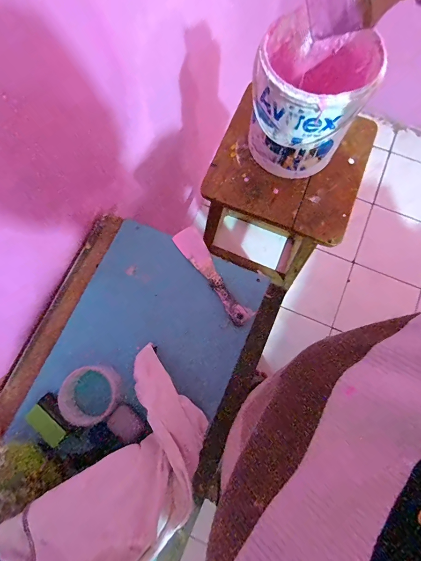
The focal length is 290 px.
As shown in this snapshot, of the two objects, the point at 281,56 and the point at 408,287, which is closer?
the point at 281,56

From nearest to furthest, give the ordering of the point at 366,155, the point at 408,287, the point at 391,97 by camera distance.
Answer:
the point at 366,155 → the point at 408,287 → the point at 391,97

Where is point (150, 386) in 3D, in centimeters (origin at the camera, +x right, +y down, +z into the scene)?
(-9.3, 16.4, 45.6)

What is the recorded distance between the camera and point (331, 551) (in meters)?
0.204

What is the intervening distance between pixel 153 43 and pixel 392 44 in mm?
1053

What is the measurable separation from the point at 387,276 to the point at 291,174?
934 mm

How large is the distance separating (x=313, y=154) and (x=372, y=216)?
0.962m

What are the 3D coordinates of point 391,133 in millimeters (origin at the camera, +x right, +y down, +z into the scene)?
(902, -734, 1443)

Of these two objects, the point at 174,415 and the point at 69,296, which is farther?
the point at 69,296

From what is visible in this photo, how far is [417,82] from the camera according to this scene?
1293mm

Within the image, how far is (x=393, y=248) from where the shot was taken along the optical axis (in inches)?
50.70

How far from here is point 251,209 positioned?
579 mm

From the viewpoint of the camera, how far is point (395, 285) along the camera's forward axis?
1.246 metres

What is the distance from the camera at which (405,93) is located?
1.387 meters

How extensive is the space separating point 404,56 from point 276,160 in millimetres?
1212

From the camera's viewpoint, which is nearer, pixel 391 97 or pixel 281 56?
pixel 281 56

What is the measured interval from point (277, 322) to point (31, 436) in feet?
3.163

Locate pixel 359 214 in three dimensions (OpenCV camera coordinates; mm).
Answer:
(670, -295, 1311)

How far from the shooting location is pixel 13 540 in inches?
14.11

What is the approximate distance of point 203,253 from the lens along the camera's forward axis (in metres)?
0.553

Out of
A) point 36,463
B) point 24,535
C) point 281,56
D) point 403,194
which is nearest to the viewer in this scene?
point 24,535

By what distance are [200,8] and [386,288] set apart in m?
1.198

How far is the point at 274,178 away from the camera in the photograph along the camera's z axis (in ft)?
1.938
